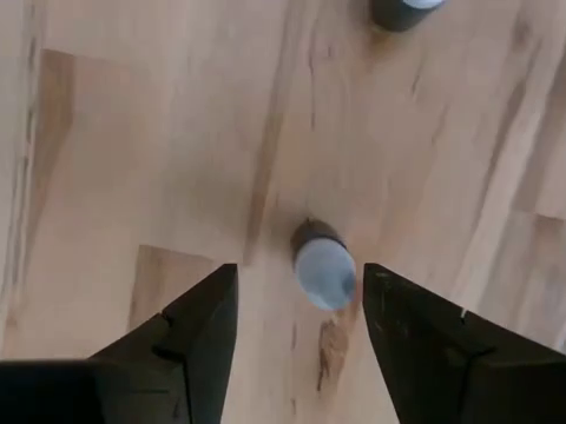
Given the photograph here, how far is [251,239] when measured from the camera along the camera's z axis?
5.80 inches

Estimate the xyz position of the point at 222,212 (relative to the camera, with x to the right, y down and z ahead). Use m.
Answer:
(-0.023, 0.000, 0.145)

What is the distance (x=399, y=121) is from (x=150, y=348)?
0.375 ft

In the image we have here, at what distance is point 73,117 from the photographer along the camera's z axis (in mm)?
138

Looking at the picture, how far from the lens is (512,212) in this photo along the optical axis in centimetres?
14.5

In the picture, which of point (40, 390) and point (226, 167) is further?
point (226, 167)

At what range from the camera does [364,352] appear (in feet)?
0.512

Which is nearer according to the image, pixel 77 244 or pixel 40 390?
pixel 40 390

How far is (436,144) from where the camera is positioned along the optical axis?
14.1 centimetres

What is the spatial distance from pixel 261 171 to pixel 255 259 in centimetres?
3.4

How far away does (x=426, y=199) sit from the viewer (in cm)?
14.4

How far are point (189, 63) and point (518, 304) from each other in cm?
15.4

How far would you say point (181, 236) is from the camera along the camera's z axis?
14.7cm

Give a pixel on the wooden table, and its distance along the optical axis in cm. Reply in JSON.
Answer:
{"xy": [120, 140], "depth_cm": 14.0}

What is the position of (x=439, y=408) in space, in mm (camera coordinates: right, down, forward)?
(28, 35, 69)

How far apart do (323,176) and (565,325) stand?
0.113 m

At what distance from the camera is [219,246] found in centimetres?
14.8
